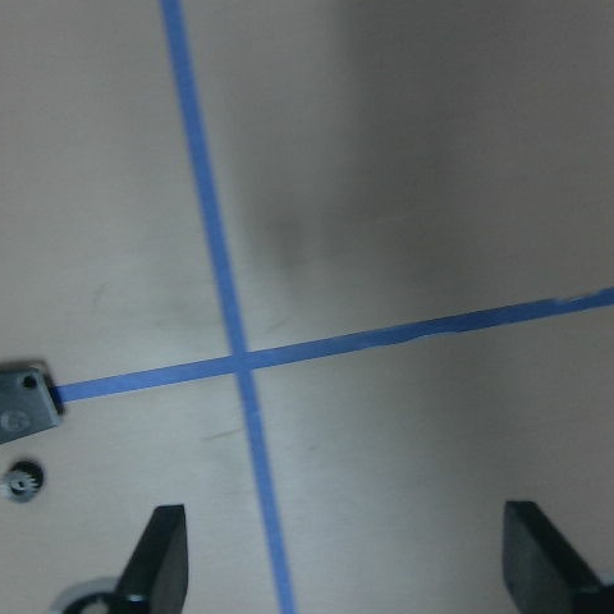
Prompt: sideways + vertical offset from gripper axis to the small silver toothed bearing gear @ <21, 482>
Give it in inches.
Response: left: 6.8in, down: 2.4in

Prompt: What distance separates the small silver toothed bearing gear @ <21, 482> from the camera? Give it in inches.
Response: 13.4in

